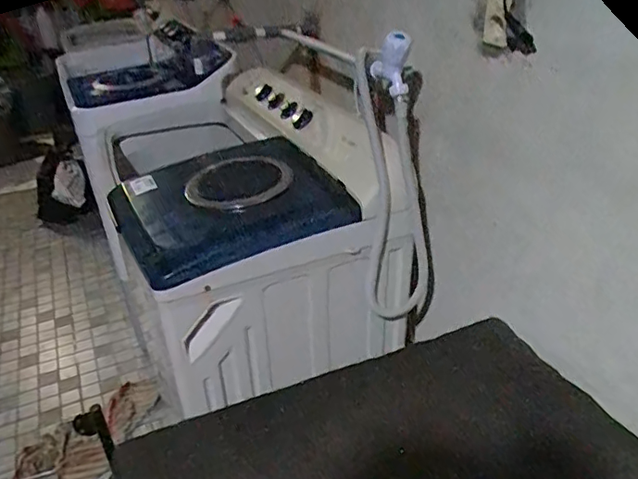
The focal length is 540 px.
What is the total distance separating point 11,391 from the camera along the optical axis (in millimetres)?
2115

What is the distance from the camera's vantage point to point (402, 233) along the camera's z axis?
3.371 feet

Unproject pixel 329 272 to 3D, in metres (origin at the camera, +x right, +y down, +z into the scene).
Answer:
(0.019, 0.062, 1.004)

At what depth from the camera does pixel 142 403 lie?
1905 mm

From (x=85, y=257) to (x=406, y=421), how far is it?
2281 mm

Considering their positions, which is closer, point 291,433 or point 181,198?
point 291,433

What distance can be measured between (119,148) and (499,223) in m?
1.203

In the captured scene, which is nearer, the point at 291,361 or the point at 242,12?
the point at 291,361

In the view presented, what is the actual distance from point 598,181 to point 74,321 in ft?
7.737

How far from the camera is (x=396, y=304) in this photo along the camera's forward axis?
1123 mm

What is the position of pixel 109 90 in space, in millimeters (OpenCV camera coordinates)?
(-838, -597, 2187)

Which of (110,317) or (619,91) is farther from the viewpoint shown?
(110,317)

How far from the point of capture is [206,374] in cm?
101.2

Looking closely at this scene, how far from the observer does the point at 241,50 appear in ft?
5.056

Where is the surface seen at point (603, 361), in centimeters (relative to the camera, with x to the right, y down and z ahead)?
(43.3, 18.6, 81.7)

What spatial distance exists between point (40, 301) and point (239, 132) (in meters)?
1.537

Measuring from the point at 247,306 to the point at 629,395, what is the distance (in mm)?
624

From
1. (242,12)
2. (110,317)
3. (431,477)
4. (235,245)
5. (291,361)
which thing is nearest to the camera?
(431,477)

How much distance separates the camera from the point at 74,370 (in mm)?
2169

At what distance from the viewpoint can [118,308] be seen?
247.9 cm

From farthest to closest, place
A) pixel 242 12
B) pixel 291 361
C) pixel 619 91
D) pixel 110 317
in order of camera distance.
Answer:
pixel 110 317, pixel 242 12, pixel 291 361, pixel 619 91

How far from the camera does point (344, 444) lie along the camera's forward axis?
34.42 inches

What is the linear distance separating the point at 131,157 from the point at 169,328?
1.000m
